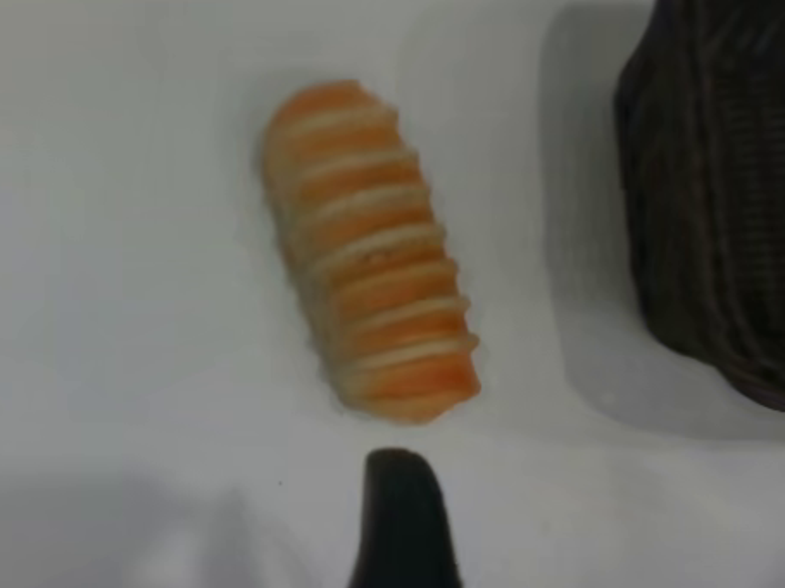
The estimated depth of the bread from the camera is 410 mm.
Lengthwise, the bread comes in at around 144 mm.
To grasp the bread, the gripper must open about 65 mm.
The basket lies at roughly 378 mm from the camera.
